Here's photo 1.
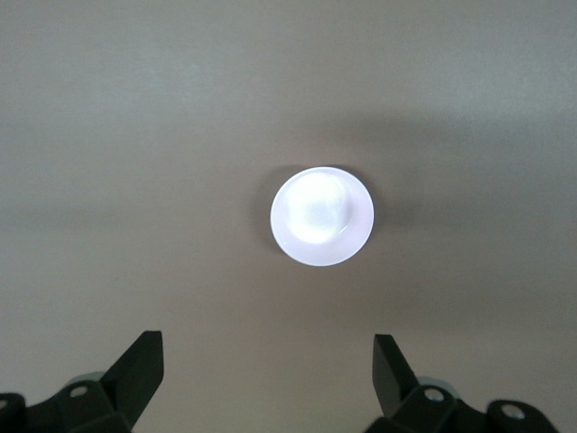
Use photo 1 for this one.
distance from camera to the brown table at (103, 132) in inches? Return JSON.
{"value_in": 16.7}
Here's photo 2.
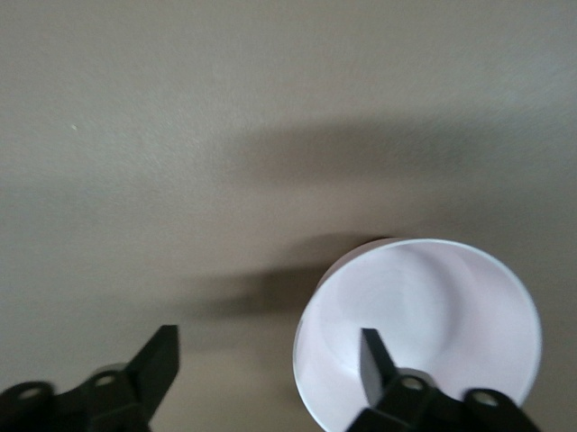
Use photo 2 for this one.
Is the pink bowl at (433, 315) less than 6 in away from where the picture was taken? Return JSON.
{"value": false}
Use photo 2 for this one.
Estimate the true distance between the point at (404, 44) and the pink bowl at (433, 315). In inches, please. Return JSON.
{"value_in": 6.0}
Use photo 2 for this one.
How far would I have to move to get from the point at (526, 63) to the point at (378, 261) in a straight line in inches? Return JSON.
{"value_in": 5.1}
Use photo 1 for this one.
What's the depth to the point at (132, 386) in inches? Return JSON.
{"value_in": 4.9}
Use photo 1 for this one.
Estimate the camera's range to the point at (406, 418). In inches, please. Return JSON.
{"value_in": 3.8}
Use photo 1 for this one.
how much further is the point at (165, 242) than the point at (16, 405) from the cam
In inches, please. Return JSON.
{"value_in": 14.3}
